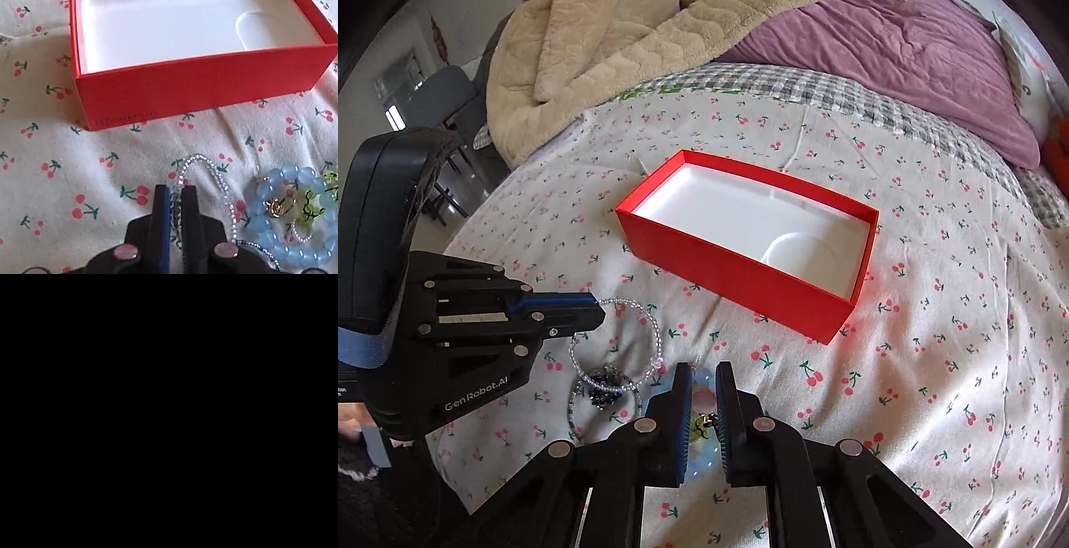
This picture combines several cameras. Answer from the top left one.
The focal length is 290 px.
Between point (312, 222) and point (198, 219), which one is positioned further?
point (312, 222)

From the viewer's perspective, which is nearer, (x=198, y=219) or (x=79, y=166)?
(x=198, y=219)

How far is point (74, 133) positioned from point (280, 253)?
14.9 cm

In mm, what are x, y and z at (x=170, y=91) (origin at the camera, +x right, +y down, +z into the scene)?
(1, -27, 169)

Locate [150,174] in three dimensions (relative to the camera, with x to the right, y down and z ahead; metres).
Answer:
(-0.011, 0.023, 0.176)

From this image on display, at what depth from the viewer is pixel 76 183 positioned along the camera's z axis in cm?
16.3

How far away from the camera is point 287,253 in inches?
6.34

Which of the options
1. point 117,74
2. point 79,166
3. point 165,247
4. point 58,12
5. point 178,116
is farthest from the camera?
point 58,12

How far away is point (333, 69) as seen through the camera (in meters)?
0.230

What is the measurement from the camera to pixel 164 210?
0.103m

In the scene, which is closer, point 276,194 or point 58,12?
point 276,194

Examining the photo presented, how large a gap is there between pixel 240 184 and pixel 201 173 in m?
0.026

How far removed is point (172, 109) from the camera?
0.616ft

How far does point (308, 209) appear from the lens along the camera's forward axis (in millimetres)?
175

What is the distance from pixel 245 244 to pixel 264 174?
1.90 inches

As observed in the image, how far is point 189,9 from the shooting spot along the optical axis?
0.196m

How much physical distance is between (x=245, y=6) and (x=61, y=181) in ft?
0.587

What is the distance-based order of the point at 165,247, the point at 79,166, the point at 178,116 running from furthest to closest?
1. the point at 178,116
2. the point at 79,166
3. the point at 165,247

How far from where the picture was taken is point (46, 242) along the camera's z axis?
5.85 inches

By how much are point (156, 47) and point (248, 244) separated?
5.29 inches

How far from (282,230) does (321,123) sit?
0.290 ft

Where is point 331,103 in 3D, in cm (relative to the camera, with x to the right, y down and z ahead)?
(13.4, -2.7, 21.3)

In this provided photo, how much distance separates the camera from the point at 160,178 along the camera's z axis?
0.572ft
